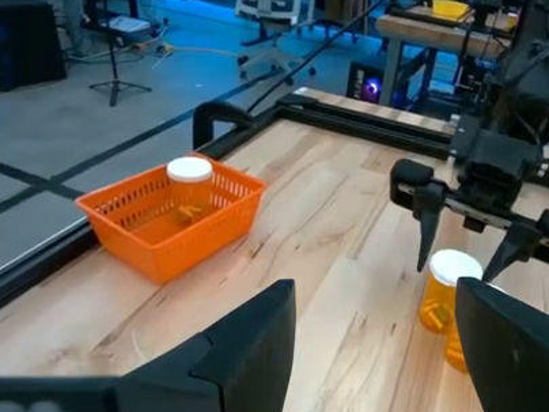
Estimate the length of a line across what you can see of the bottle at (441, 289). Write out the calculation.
Actual span ≈ 7.5 cm
Edges: (421, 322), (465, 253)
Apparent span = √((465 − 421)² + (322 − 253)²) = 82 px
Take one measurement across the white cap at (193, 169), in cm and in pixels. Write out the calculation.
Actual span ≈ 4.4 cm
Edges: (167, 169), (212, 169)
Apparent span = 212 − 167 = 45 px
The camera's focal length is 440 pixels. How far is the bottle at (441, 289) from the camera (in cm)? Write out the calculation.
Distance = focal length × actual span ÷ apparent span = 440 × 7.5 ÷ 82 = 40.2 cm
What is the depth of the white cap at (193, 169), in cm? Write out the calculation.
Distance = focal length × actual span ÷ apparent span = 440 × 4.4 ÷ 45 = 43.0 cm
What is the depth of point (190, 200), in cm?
46.5
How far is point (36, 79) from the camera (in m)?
2.78
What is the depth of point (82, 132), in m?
2.37
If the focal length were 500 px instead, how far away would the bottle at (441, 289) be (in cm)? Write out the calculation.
Distance = focal length × actual span ÷ apparent span = 500 × 7.5 ÷ 82 = 45.7 cm
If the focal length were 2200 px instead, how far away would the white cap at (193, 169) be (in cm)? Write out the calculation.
Distance = focal length × actual span ÷ apparent span = 2200 × 4.4 ÷ 45 = 215.1 cm
